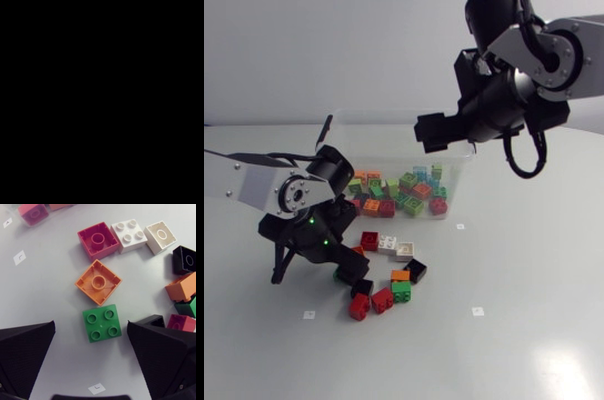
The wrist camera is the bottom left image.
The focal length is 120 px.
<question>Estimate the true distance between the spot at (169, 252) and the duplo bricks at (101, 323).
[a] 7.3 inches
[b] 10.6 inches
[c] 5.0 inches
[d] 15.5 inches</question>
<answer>[c]</answer>
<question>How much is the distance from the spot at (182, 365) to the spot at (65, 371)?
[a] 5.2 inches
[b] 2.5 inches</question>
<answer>[a]</answer>
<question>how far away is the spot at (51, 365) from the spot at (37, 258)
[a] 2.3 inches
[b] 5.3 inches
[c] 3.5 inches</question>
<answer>[b]</answer>
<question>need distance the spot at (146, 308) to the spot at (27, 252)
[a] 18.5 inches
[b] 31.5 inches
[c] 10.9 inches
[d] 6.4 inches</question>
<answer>[d]</answer>
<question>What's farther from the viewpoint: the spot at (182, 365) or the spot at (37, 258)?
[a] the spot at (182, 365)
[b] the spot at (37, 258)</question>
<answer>[b]</answer>
